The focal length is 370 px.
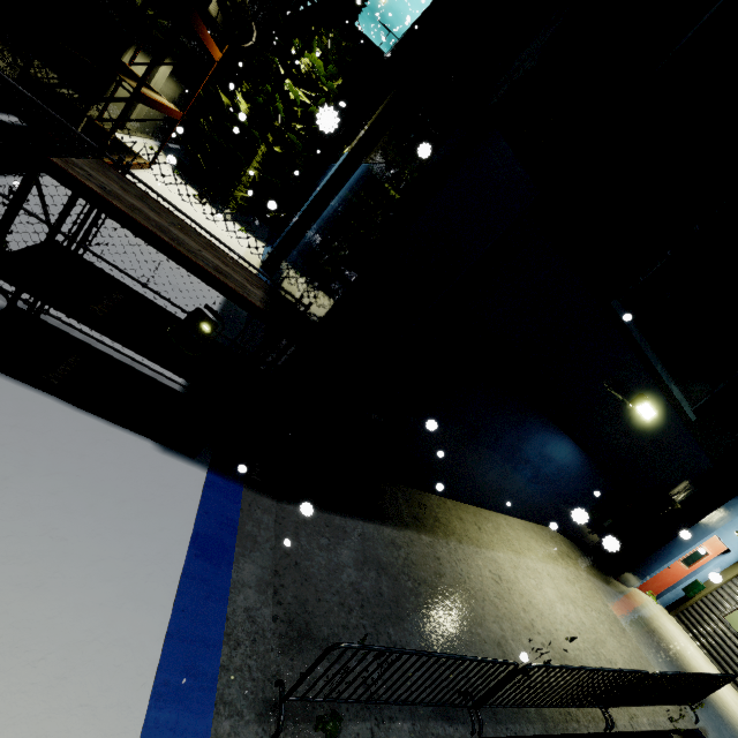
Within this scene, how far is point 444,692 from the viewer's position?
3969 millimetres

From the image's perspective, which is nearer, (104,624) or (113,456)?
(104,624)

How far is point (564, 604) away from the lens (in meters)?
6.32

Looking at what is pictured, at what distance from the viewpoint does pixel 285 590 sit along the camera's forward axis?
4.01 metres

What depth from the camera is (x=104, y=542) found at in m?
3.15

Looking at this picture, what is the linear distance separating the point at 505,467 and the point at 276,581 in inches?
190

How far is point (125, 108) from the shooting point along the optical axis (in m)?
8.70

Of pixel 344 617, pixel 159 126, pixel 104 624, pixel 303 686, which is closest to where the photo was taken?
pixel 104 624

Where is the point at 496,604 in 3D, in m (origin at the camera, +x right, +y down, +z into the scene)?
(1.89, 3.50, 5.48)

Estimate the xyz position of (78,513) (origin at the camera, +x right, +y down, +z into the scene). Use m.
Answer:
(-2.50, 1.25, 3.19)

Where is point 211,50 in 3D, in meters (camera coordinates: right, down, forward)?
(-4.67, -9.46, 10.95)

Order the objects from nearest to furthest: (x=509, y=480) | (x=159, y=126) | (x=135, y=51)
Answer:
(x=509, y=480) < (x=135, y=51) < (x=159, y=126)

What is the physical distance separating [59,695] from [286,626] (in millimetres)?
1857

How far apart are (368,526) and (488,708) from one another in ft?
7.87

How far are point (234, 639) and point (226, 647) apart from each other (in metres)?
0.10

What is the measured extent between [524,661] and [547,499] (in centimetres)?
383

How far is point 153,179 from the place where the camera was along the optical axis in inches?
493

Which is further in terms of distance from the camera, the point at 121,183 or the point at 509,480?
the point at 509,480

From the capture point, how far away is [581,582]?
23.6ft

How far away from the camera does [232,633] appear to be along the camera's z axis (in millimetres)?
3326

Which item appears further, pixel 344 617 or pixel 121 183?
pixel 344 617

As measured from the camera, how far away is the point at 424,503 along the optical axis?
6738 mm

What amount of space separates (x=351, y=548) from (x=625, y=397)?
18.7 ft
